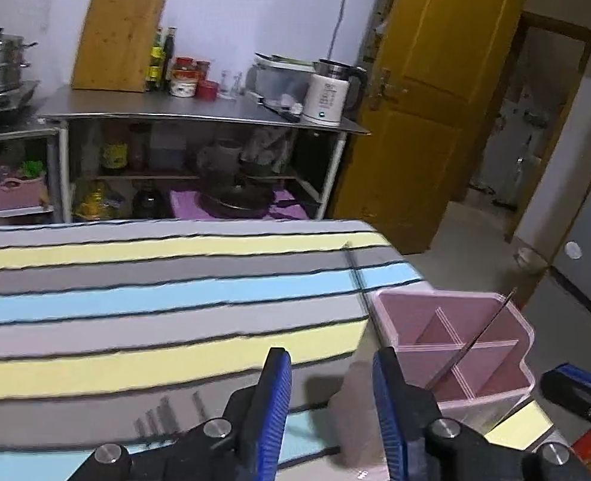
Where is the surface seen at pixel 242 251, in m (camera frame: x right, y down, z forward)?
(-0.078, 0.016, 0.535)

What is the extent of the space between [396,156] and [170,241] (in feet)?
4.52

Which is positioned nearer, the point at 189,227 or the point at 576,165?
the point at 189,227

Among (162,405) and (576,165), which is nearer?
(162,405)

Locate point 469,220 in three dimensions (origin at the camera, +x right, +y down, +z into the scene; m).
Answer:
(1.516, -0.193, 2.958)

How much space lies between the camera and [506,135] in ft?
10.67

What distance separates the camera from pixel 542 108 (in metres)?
3.09

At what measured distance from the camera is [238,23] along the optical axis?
1367 mm

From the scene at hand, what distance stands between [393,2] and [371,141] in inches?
24.81

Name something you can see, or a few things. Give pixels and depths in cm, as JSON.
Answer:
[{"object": "kettle", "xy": [334, 94], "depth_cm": 124.6}, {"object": "striped table", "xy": [100, 322], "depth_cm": 35.8}, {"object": "table stand metal shelves", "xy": [195, 113], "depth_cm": 111.7}, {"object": "wooden door", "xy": [435, 70], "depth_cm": 146.9}, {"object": "pink divided utensil holder", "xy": [484, 369], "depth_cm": 29.0}]

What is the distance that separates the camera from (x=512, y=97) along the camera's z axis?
9.931 ft

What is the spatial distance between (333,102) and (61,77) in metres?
1.11

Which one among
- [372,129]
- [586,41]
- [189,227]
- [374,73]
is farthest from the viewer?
[586,41]

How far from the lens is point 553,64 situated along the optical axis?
250.9cm

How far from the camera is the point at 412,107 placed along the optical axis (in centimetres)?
153.7

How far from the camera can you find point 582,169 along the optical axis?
6.976ft

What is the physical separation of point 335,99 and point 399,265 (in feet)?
2.82

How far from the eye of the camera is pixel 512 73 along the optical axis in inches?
110.45
